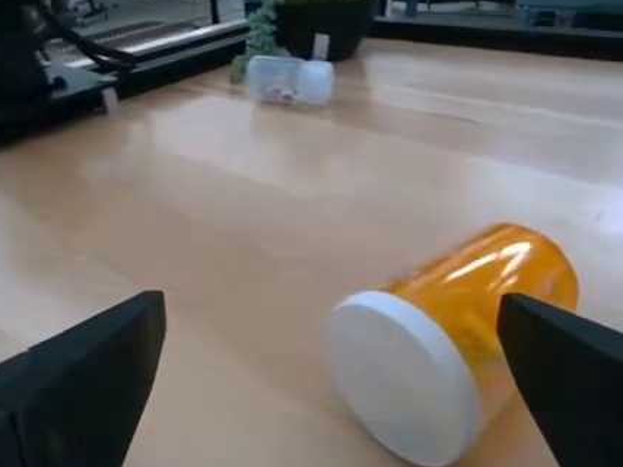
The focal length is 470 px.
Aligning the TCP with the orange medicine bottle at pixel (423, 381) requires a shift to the right.
